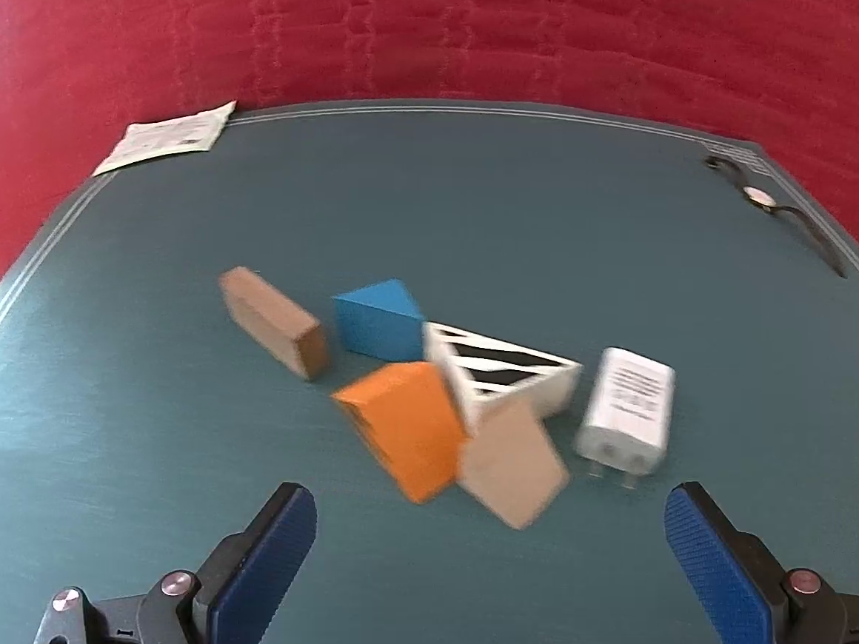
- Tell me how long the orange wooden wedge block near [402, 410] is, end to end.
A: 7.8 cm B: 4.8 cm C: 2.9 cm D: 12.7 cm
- B: 4.8 cm
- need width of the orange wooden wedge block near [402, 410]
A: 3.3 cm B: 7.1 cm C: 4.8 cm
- A: 3.3 cm
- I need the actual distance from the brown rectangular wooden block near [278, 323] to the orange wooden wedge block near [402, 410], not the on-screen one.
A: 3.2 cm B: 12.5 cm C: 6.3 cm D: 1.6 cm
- C: 6.3 cm
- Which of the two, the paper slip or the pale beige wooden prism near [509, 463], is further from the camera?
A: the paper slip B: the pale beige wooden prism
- A: the paper slip
